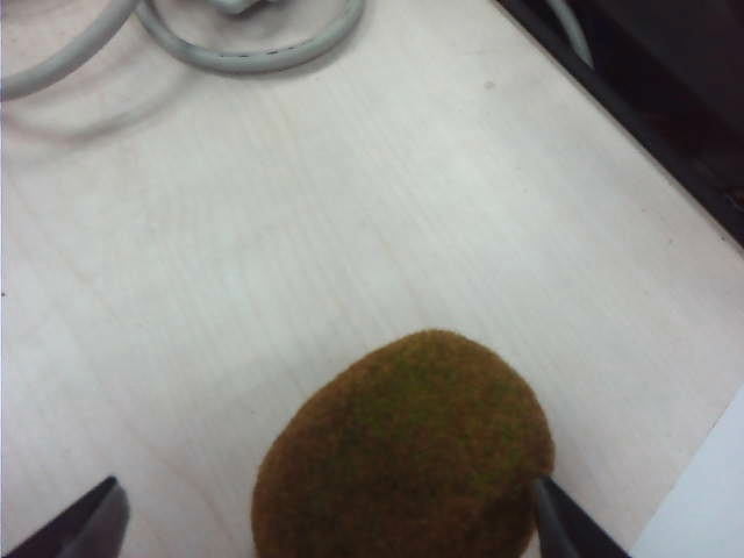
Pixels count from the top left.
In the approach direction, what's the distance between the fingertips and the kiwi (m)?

0.006 metres

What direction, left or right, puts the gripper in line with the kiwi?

right

